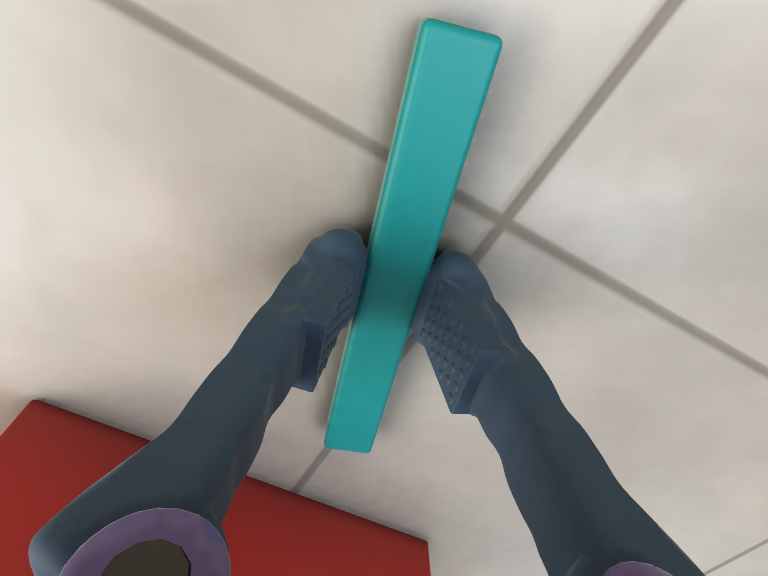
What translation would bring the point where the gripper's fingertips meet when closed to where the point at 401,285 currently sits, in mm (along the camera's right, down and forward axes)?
(3, 1, -9)

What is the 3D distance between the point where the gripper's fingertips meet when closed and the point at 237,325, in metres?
0.053

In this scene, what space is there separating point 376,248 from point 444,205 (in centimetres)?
2.1

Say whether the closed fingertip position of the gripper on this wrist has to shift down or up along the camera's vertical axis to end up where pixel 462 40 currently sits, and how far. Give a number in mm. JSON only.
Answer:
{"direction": "up", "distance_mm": 50}

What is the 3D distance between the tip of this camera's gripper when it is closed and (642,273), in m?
0.078

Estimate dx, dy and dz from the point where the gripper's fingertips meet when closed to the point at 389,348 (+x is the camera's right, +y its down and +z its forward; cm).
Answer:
(0.0, 2.0, 0.4)

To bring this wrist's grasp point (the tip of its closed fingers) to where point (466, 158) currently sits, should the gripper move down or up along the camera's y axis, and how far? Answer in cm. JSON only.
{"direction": "up", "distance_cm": 3.2}

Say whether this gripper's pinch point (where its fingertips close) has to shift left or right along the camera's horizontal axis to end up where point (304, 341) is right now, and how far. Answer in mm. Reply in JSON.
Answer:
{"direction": "left", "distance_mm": 19}

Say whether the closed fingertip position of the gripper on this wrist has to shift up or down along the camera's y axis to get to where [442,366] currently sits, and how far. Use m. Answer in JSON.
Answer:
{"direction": "down", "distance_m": 0.022}

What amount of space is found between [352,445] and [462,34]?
0.134 metres

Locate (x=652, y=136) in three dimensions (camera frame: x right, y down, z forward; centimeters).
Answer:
(6.9, -3.9, 11.6)

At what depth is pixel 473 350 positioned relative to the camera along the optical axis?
102mm

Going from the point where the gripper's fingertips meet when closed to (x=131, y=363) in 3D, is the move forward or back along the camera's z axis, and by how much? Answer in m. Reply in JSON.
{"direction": "forward", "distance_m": 0.020}

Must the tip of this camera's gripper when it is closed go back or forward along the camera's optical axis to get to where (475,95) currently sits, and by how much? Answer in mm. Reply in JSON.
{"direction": "back", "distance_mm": 36}

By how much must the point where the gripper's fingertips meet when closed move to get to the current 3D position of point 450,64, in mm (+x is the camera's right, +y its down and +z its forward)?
(12, -46, -39)

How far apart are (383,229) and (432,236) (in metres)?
0.013

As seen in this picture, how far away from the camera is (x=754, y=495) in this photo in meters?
0.202

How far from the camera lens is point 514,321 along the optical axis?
0.148 m

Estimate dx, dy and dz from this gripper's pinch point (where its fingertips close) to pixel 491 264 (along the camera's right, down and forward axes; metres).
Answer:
(0.031, -0.006, 0.000)

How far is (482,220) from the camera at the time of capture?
0.128 meters
